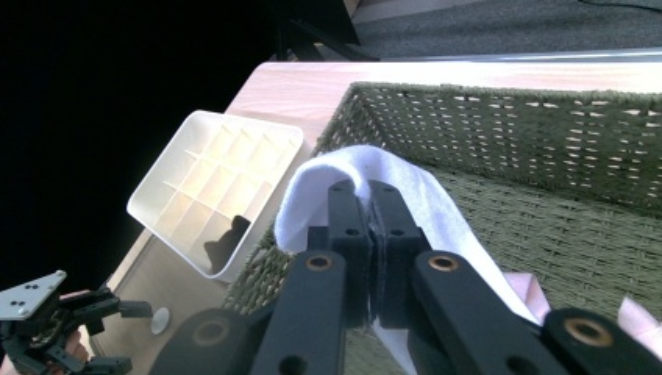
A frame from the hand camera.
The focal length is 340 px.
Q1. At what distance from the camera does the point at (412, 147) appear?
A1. Looks like 0.370 m.

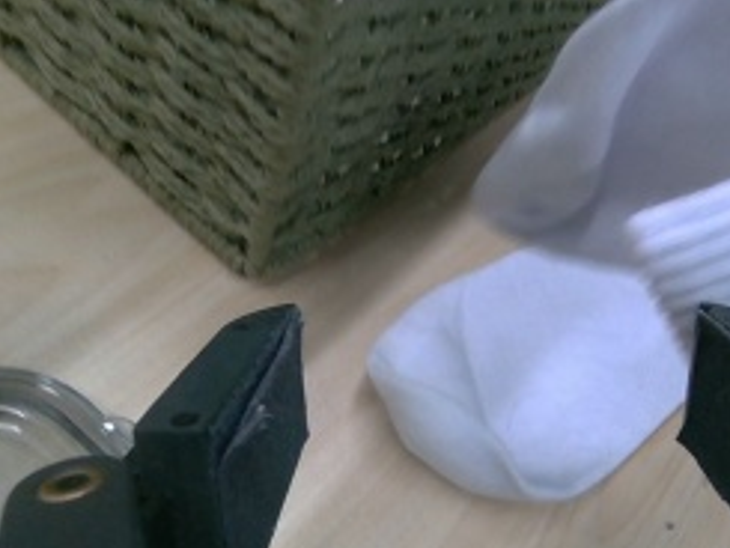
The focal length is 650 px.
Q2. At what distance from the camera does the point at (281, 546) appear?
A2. Looks like 0.161 m.

